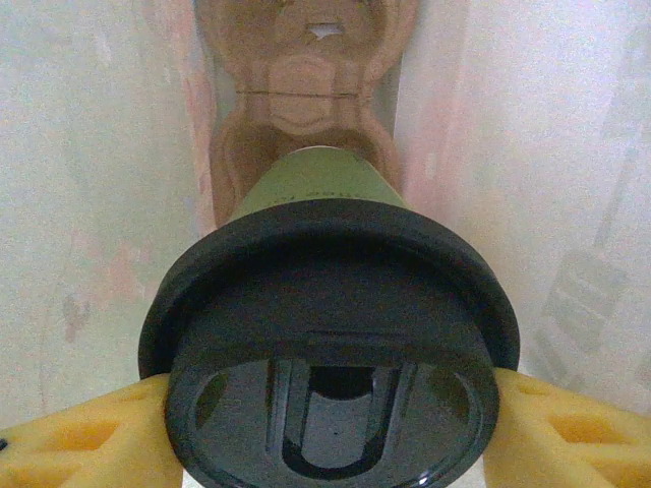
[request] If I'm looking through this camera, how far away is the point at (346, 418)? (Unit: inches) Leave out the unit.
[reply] 3.0
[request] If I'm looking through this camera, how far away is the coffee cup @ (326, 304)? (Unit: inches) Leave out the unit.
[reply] 2.8
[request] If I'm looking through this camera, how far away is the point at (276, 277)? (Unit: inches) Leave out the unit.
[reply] 3.0
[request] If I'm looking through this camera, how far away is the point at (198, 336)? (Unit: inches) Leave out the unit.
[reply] 2.9
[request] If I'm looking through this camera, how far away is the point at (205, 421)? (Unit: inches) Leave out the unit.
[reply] 3.0
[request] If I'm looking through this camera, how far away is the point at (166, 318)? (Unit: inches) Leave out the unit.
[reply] 3.3
